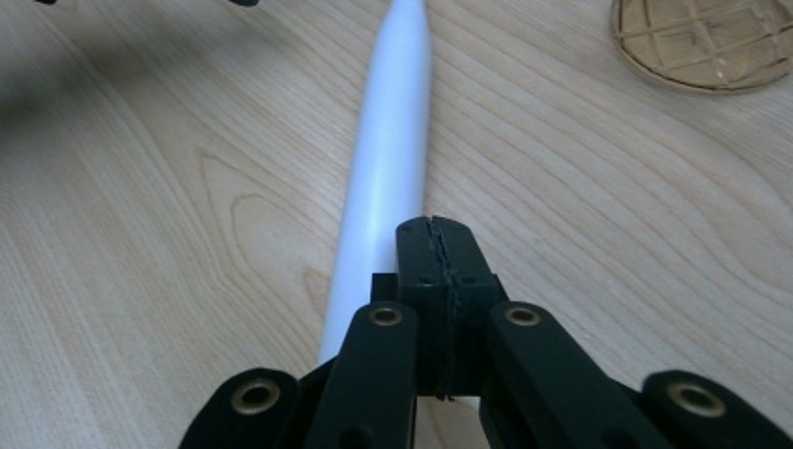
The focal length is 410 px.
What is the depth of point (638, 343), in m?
0.116
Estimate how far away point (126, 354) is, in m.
0.131
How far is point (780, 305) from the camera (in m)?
0.116
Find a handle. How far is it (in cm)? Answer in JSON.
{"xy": [393, 141], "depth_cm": 13.2}
